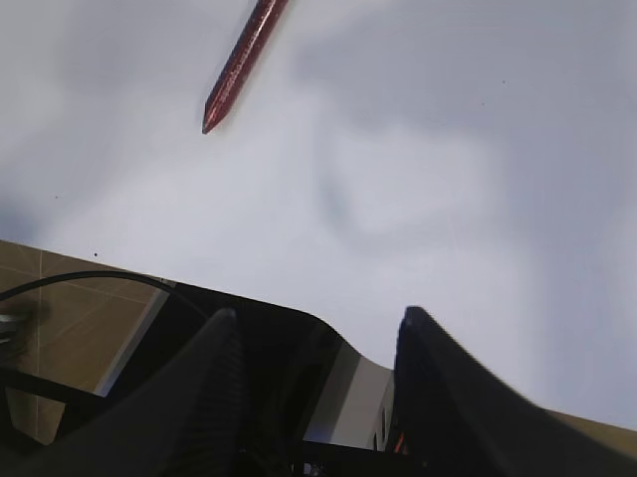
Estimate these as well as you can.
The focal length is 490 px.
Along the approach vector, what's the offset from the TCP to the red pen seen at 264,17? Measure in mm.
203 mm.

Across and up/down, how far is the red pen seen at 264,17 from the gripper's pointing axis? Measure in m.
Left: 0.025 m / up: 0.063 m.

